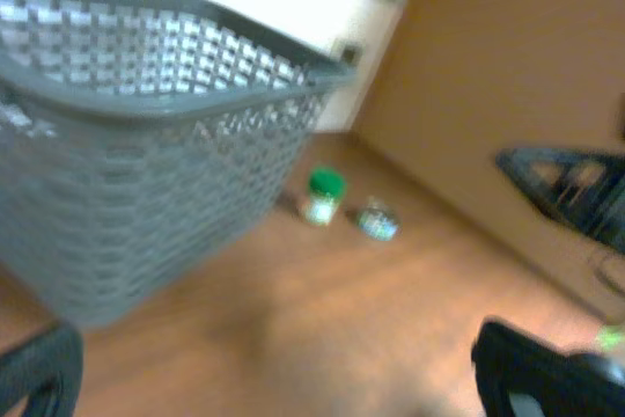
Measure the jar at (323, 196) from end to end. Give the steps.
Actual size ≈ 10.3 cm
Edge pixels: (314, 224), (332, 170)
Size in pixels = sqrt((332 - 314)^2 + (224 - 170)^2) = 57 px
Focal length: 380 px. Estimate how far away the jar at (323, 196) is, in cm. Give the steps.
Depth = focal length * actual size / size in pixels = 380 * 10.3 / 57 = 68.7 cm
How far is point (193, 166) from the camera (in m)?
0.309
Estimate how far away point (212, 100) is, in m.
0.253
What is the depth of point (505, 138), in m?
0.869
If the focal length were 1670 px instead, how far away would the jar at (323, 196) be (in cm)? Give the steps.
Depth = focal length * actual size / size in pixels = 1670 * 10.3 / 57 = 301.8 cm
